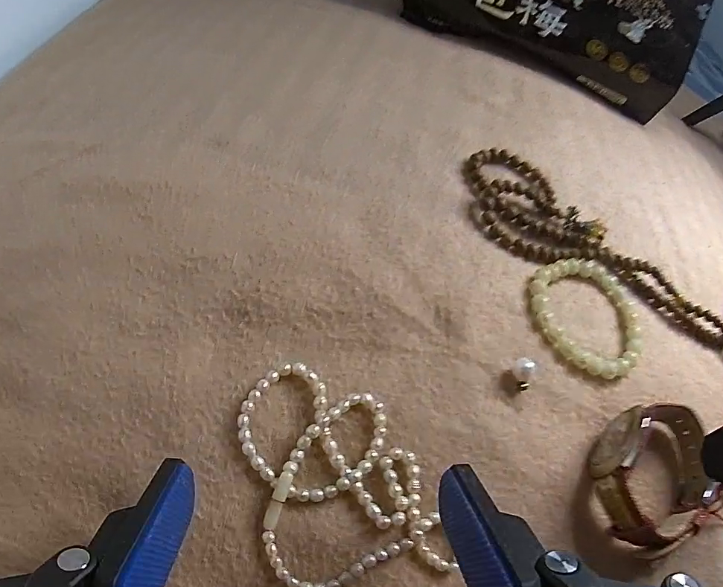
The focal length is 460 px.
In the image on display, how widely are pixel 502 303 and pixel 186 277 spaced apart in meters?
0.123

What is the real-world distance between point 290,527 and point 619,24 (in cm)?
38.7

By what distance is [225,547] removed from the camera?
0.115 metres

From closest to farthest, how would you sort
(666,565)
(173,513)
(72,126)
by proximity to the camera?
(173,513)
(666,565)
(72,126)

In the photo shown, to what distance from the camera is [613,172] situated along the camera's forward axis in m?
0.257

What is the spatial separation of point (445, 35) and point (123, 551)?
14.74 inches

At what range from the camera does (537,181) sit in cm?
22.8

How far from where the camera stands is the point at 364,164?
0.685 feet

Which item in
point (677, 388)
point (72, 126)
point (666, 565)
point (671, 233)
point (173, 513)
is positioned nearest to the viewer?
point (173, 513)

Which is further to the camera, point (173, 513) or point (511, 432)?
point (511, 432)

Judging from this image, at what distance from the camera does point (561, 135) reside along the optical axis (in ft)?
0.871

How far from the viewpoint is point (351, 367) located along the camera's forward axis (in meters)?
0.153

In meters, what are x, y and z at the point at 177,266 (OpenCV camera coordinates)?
(-0.068, -0.011, 0.162)

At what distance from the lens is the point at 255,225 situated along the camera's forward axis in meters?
0.178

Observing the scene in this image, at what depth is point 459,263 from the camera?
0.186 metres

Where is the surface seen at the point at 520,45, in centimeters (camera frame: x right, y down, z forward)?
(12.8, -19.7, 30.7)

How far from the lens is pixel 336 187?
0.197 m

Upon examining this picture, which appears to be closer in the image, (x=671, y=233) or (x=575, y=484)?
(x=575, y=484)

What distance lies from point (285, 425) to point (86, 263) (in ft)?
0.331

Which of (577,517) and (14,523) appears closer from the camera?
(14,523)

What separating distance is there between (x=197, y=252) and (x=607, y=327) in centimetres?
17.6

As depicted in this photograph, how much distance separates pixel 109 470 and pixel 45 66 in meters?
0.274

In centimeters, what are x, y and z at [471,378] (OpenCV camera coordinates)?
(4.0, 2.9, 15.9)
